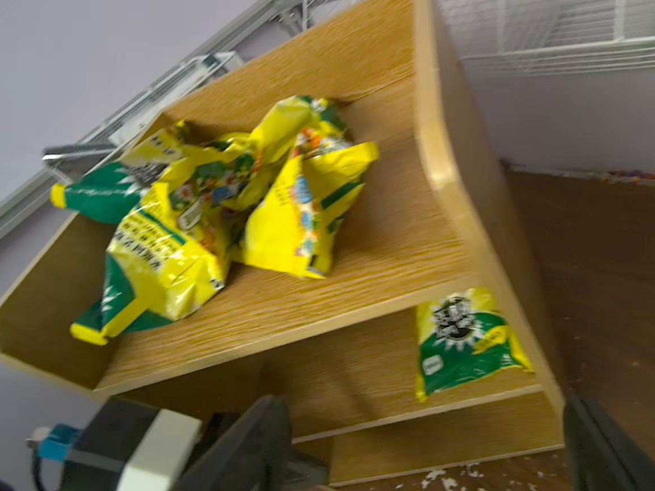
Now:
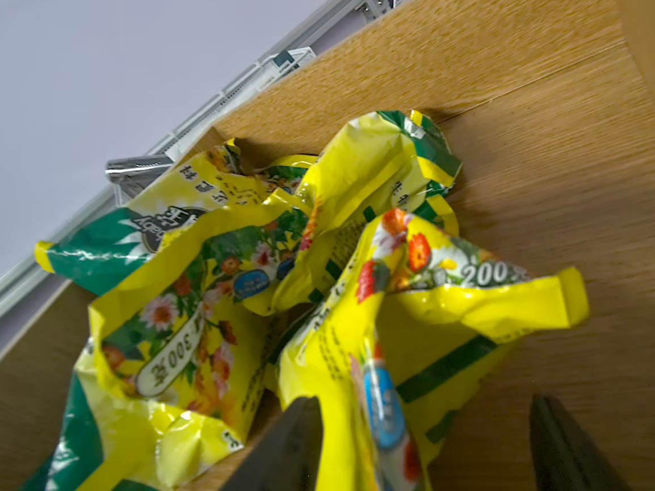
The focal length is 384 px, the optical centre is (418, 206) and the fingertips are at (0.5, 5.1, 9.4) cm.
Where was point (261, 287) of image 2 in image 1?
[228, 197]
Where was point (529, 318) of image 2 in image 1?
[360, 159]
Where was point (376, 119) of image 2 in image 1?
[294, 101]
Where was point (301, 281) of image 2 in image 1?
[254, 190]
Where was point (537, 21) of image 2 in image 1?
[393, 44]
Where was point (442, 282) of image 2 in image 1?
[326, 151]
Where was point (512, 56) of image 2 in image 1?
[381, 64]
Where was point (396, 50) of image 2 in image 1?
[306, 59]
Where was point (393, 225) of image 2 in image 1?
[306, 133]
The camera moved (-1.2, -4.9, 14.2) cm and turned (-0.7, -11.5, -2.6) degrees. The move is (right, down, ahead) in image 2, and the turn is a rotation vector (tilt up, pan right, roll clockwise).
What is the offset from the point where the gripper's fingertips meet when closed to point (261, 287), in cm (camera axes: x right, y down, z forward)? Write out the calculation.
Match in image 1: (228, 197)
Lens distortion: small
Without the rotation = (228, 197) rotated by (0.7, 11.5, 2.6) degrees = (317, 187)
Disparity in y = 187 - 287 = -100 px
Pixels from centre = 187 - 206 = -19 px
Depth = (focal length * move down - pixels from centre * move ahead) / disparity = (384 * (-4.9) - (-19) * 14.2) / (-100) = (-1881.6 - (-269.8)) / (-100) = -1611.8 / (-100) = 16.1 cm
Right of the camera: about -6.6 cm
Down from the camera: about 3.2 cm
From the fingertips = (right, down, depth) - fingertips = (-6.6, 3.2, 16.1) - (0.5, 5.1, 9.4) = (-7.1, -1.9, 6.7) cm
Between the fingers? no
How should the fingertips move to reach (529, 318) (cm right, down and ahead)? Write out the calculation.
Match in image 1: (360, 159)
Lens distortion: small, but non-square pixels can throw off triangulation
Estimated depth: about 7.8 cm
Right of the camera: about 2.3 cm
Down from the camera: about 2.1 cm
From the fingertips = (right, down, depth) - fingertips = (2.3, 2.1, 7.8) - (0.5, 5.1, 9.4) = (1.8, -3.0, -1.6) cm
Between the fingers? no
